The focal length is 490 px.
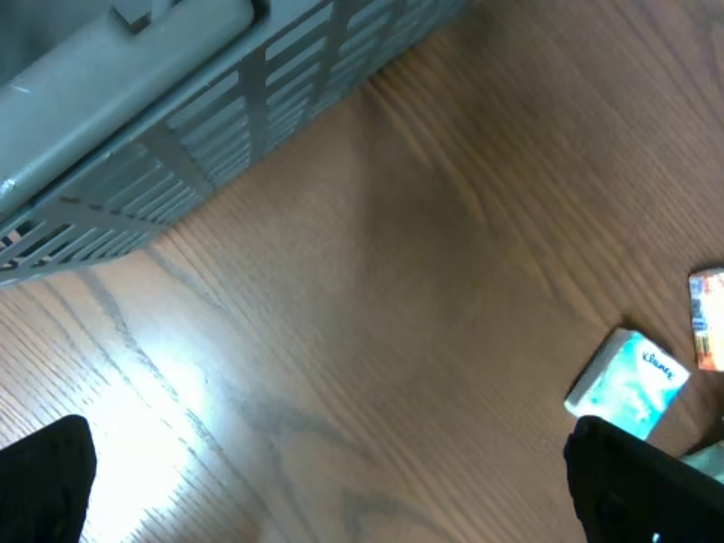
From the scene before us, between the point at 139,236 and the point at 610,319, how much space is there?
34.5 centimetres

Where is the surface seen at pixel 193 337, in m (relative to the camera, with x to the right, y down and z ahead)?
(-0.121, 0.047, 0.342)

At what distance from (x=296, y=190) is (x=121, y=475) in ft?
0.783

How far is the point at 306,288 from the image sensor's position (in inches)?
13.99

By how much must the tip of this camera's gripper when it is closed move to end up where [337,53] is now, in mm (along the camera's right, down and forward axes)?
(-3, -123, 106)

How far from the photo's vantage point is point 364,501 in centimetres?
35.9

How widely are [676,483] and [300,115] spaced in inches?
9.75

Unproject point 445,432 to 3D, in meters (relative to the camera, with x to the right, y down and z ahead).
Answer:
(0.061, 0.120, 0.370)

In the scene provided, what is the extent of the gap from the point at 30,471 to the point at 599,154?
416 mm

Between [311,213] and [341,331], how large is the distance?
0.291 feet

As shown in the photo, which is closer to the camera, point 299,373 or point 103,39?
point 103,39

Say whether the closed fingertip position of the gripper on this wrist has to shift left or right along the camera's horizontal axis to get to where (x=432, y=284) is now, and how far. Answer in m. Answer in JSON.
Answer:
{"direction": "right", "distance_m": 0.059}

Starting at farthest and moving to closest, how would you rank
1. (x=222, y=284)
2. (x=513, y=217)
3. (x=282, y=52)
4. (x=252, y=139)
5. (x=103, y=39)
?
(x=513, y=217) > (x=222, y=284) > (x=252, y=139) > (x=282, y=52) > (x=103, y=39)

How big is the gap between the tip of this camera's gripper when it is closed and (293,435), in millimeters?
274

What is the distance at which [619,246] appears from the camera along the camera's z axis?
1.293ft

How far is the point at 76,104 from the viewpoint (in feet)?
0.248

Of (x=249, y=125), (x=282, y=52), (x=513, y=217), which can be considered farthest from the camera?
(x=513, y=217)

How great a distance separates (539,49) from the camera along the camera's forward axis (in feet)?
1.270

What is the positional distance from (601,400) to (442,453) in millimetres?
120

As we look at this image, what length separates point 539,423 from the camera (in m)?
0.381

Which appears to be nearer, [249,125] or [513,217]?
[249,125]

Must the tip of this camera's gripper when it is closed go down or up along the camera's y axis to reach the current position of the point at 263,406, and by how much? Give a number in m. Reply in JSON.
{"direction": "down", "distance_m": 0.064}

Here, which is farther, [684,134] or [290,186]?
[684,134]

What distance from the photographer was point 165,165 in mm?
173

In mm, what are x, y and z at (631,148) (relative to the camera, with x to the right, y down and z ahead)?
(210, -96, 397)

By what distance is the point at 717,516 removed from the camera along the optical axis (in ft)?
0.209

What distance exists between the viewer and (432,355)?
0.369 metres
